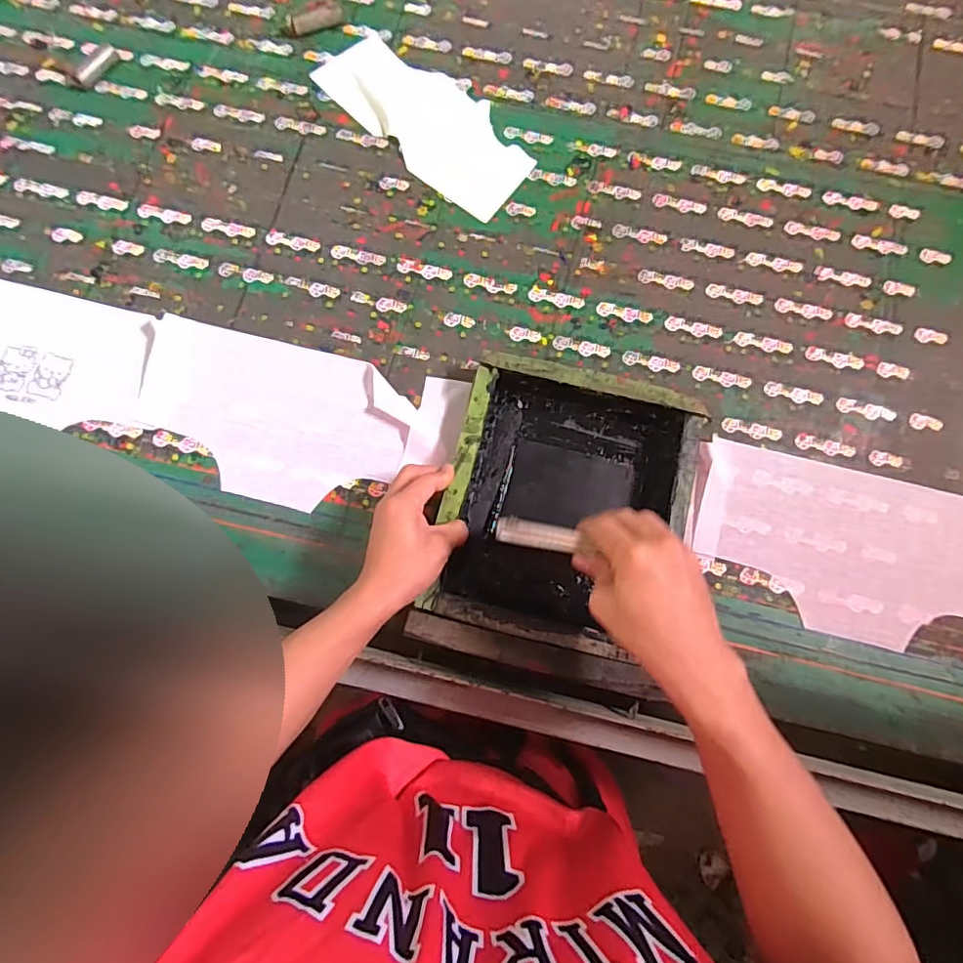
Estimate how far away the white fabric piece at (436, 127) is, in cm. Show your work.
Edge pixels: (346, 50), (512, 195)
Actual size ≈ 26.3 cm
Apparent size = √((512 - 346)² + (195 - 50)²) = 220 px
Focal length ≈ 540 px
Distance = focal length × actual size / apparent size = 540 × 26.3 / 220 = 64.6 cm
